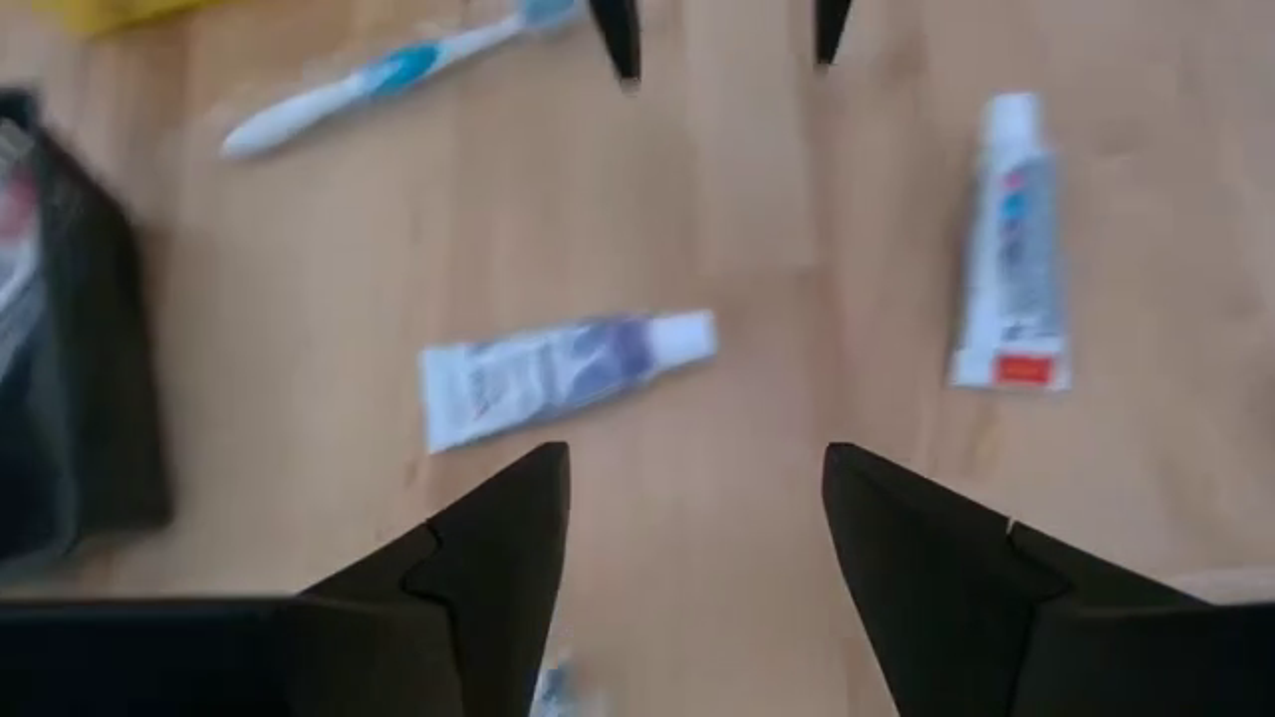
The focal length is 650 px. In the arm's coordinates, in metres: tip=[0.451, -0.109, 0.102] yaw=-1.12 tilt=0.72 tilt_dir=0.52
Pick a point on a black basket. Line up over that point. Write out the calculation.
Black basket: pixel (82, 461)
Going straight down, the gripper lands at: (695, 539)
Gap right in the picture ≈ -0.167 m
Gap up in the picture ≈ 0.017 m
Picture right, in the arm's axes = (cos(yaw), sin(yaw)) = (cos(-1.12), sin(-1.12)) = (0.436, -0.900)
Picture up, in the arm's axes = (-sin(yaw), cos(yaw)) = (0.900, 0.436)
Move = gap right * picture right + gap up * picture up = -0.167 * (0.436, -0.900) + 0.017 * (0.900, 0.436) = (-0.058, 0.158) m
Target = tip + move = (0.451, -0.109) + (-0.058, 0.158) = (0.393, 0.049) m
Length of the move = sqrt((-0.058)^2 + 0.158^2) = 0.168 m
Already lined up (within 0.02 m)? 0.168 >= 0.02, so no
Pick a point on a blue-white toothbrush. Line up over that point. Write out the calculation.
Blue-white toothbrush: pixel (413, 62)
Going straight down, the gripper lands at: (695, 539)
Gap right in the picture ≈ -0.105 m
Gap up in the picture ≈ 0.178 m
Picture right, in the arm's axes = (cos(yaw), sin(yaw)) = (cos(-1.12), sin(-1.12)) = (0.436, -0.900)
Picture up, in the arm's axes = (-sin(yaw), cos(yaw)) = (0.900, 0.436)
Move = gap right * picture right + gap up * picture up = -0.105 * (0.436, -0.900) + 0.178 * (0.900, 0.436) = (0.114, 0.172) m
Target = tip + move = (0.451, -0.109) + (0.114, 0.172) = (0.565, 0.063) m
Length of the move = sqrt(0.114^2 + 0.172^2) = 0.206 m
Already lined up (within 0.02 m)? 0.206 >= 0.02, so no
